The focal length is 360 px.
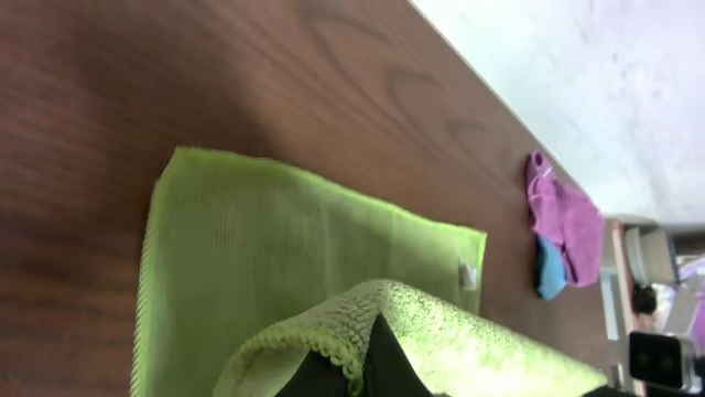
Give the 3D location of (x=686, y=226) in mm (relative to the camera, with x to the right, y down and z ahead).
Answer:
(1056, 88, 1129)

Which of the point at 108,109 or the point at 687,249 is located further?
the point at 687,249

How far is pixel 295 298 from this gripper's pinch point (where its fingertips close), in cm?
10.5

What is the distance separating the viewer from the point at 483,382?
0.164m

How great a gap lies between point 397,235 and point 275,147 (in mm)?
116

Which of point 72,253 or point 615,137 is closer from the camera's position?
point 72,253

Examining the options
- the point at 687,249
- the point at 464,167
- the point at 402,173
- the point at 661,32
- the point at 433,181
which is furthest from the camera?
the point at 687,249

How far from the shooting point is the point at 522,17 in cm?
39.1

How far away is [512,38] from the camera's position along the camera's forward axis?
1.373 ft

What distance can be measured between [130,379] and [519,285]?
42.8cm

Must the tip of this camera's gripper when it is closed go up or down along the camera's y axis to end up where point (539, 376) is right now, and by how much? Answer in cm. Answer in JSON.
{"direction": "down", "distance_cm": 6.2}

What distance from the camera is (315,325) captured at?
0.260 feet

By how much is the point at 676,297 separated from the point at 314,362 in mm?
1451

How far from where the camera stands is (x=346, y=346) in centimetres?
7.0

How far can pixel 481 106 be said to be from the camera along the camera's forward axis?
446 mm

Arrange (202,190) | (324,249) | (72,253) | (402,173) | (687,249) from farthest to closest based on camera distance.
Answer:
1. (687,249)
2. (402,173)
3. (324,249)
4. (202,190)
5. (72,253)

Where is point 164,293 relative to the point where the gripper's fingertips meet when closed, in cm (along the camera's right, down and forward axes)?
(-7.9, 0.6, 5.4)

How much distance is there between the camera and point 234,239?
17.5 centimetres

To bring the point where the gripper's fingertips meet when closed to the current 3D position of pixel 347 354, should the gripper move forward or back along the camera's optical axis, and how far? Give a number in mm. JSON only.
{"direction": "back", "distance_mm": 27}

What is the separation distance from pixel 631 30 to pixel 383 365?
0.522 m

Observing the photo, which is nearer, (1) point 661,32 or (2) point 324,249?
(2) point 324,249

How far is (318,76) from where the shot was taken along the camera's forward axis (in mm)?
240

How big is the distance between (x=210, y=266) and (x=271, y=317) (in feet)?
0.135

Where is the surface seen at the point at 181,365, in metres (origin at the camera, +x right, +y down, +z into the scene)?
(-0.073, 0.070, 0.148)

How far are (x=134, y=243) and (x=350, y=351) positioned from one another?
0.119 meters

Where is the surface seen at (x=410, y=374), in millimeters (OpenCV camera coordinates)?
(9, 30, 61)

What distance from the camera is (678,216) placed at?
1.041 m
